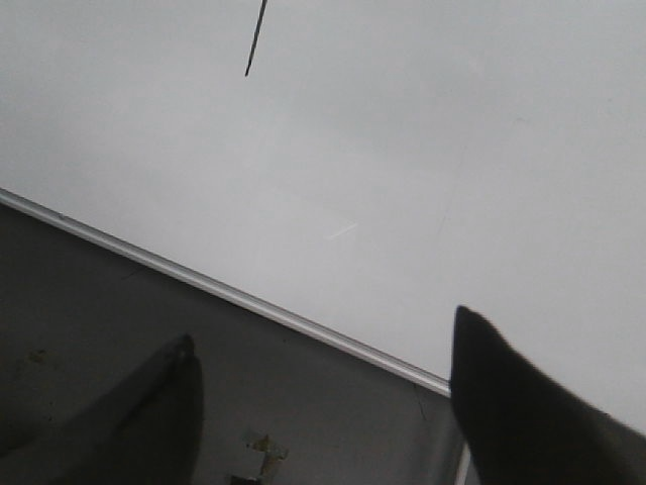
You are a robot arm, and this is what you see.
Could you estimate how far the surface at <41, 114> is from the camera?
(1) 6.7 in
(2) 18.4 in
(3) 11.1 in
(2) 18.4 in
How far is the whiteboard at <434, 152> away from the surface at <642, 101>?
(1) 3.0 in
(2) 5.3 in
(2) 5.3 in
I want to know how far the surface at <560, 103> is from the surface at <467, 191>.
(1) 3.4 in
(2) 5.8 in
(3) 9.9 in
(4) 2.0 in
(1) 3.4 in
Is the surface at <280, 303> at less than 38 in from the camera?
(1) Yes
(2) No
(1) Yes
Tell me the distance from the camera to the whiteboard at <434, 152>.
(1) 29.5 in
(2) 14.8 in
(2) 14.8 in
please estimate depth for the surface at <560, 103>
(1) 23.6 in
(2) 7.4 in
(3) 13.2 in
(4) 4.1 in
(3) 13.2 in
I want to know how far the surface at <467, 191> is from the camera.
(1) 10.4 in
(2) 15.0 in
(2) 15.0 in
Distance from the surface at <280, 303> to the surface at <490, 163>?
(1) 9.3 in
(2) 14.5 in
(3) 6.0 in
(1) 9.3 in
